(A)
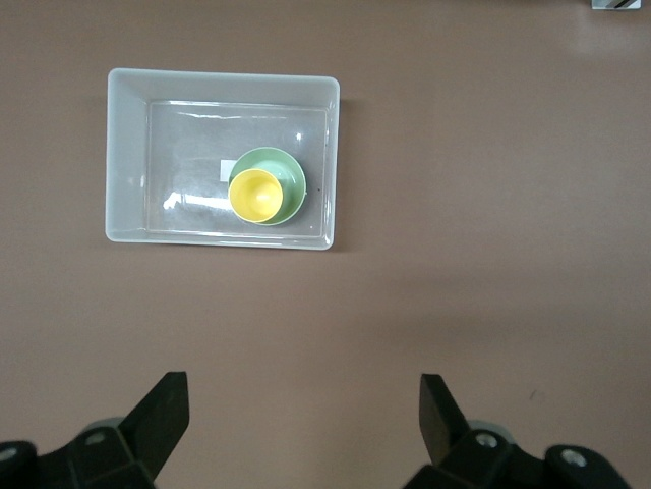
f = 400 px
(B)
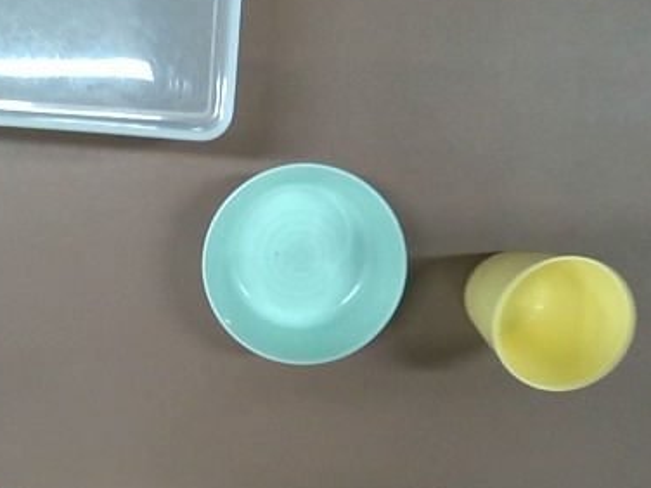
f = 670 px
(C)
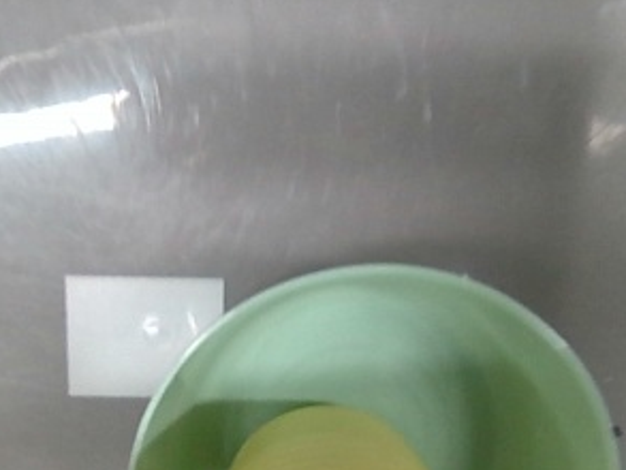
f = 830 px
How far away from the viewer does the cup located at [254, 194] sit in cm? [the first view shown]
58.2 centimetres
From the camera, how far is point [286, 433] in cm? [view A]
66.7 centimetres
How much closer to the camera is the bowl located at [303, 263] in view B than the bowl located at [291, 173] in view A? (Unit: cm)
19.0 centimetres
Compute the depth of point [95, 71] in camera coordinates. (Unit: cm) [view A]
63.3 centimetres
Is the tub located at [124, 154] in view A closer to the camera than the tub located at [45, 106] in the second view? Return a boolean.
False
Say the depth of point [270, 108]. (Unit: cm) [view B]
42.3 centimetres
